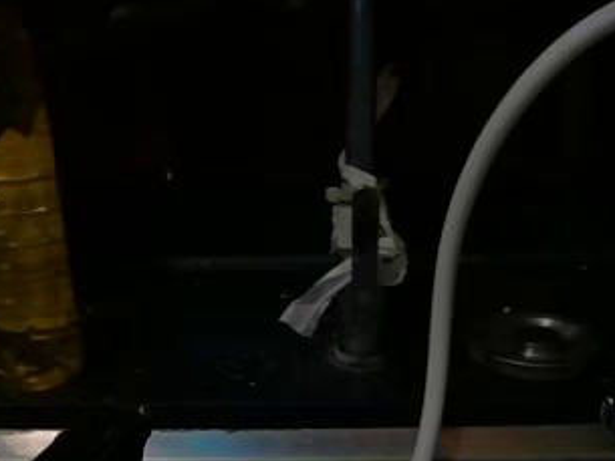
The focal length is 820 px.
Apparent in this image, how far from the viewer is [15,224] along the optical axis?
446 mm

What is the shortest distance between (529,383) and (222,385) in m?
0.173

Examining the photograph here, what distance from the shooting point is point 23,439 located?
0.434 m

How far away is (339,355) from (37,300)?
0.175 metres

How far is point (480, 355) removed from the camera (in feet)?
1.540

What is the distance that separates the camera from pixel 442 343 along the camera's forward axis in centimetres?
41.2

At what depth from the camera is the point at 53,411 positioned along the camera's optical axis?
44.7 centimetres

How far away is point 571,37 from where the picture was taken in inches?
12.78

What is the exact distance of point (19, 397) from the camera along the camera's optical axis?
1.494 feet

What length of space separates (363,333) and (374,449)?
0.208 feet

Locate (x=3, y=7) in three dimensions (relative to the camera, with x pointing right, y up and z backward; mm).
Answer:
(-152, 111, -418)

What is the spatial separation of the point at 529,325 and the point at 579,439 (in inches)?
3.20

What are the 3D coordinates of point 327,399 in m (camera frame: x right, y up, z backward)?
(0.011, -0.093, -0.446)

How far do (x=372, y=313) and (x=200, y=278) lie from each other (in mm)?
140

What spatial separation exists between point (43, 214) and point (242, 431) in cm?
16.0

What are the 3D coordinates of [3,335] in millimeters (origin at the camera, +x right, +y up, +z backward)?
(-174, -59, -462)

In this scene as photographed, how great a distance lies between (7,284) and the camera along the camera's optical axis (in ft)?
1.498

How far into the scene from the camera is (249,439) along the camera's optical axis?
0.432 metres
